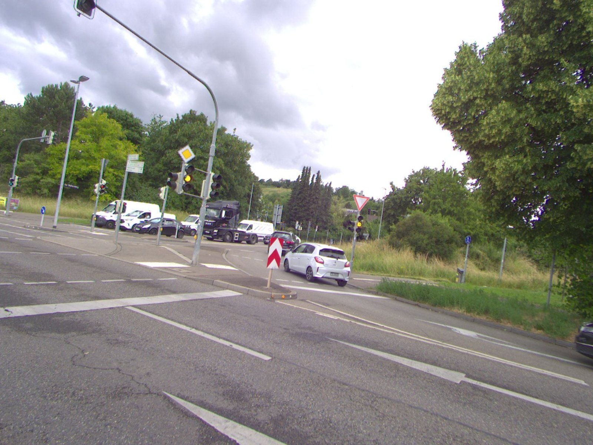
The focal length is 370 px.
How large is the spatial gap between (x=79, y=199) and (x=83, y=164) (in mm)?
4354

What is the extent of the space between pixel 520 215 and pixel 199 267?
1061cm

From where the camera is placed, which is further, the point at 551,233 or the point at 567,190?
the point at 551,233

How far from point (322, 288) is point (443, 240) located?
16565mm

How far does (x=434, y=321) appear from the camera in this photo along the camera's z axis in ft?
29.9

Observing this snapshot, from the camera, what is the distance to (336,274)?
44.7 ft

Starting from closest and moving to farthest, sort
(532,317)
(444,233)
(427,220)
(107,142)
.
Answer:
(532,317), (444,233), (427,220), (107,142)

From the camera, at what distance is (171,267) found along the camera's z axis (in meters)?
11.2

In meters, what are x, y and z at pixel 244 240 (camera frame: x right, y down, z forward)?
(-5.06, 1.74, 35.51)

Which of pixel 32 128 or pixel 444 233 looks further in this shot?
pixel 32 128

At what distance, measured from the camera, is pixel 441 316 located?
10388 mm

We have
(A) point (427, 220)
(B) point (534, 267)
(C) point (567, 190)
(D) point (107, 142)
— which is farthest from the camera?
(D) point (107, 142)

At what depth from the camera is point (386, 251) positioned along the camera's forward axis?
25561 millimetres

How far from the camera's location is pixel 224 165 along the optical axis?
60.0 meters

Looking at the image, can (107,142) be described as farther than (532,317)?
Yes

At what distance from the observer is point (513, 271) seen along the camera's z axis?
27.3m

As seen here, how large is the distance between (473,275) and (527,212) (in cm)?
1270

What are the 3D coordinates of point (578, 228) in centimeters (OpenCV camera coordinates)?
(809, 17, 1045)

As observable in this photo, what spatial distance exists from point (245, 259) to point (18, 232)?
10080 millimetres

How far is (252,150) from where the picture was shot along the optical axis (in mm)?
63643

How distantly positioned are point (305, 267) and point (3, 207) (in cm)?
3215

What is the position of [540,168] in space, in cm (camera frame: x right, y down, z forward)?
(662, -141, 995)

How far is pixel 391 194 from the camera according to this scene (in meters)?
44.7
